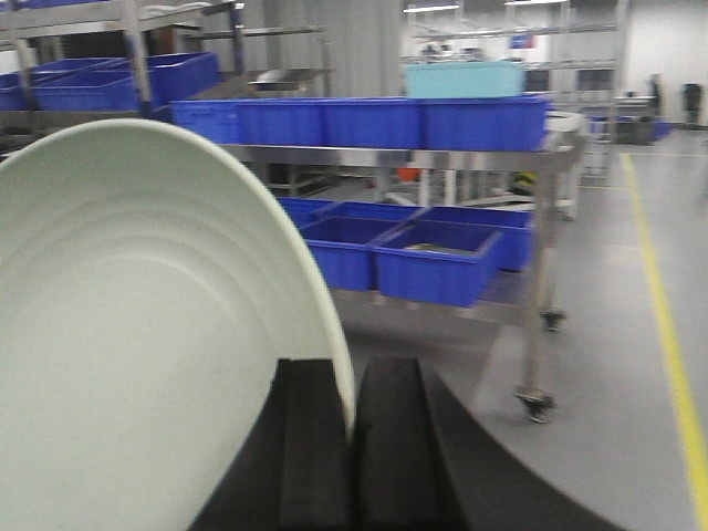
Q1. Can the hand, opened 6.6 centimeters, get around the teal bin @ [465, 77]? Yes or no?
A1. no

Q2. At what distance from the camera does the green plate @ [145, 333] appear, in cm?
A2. 15.3 centimeters

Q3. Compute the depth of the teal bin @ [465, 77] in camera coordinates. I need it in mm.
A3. 1499 millimeters

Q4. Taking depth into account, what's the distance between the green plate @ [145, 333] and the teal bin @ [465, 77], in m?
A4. 1.477 meters

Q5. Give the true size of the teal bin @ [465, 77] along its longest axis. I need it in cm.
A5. 33.0 centimeters

